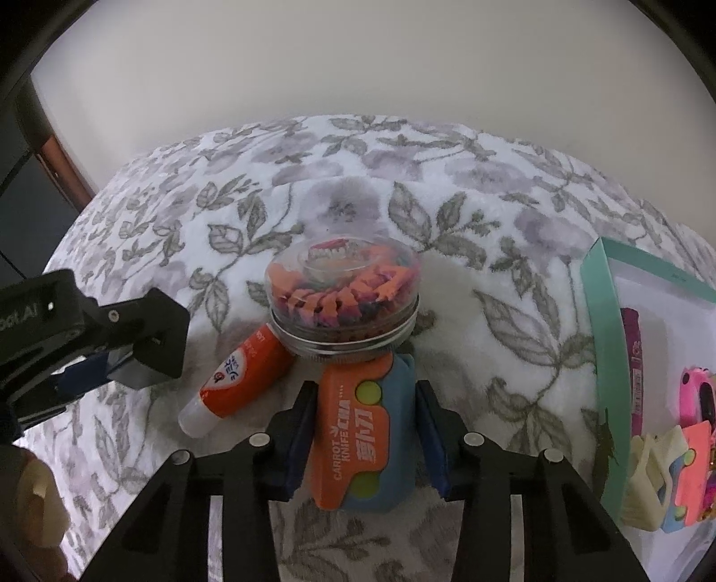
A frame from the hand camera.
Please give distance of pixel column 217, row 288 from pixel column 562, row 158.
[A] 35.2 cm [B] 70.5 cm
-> A
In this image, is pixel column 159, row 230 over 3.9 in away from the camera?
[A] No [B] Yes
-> B
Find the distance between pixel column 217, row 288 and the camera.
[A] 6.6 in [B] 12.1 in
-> A
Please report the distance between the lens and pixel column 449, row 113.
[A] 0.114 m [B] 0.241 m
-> B
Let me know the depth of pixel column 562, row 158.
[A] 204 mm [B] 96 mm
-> A
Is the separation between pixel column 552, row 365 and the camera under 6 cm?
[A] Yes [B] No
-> B
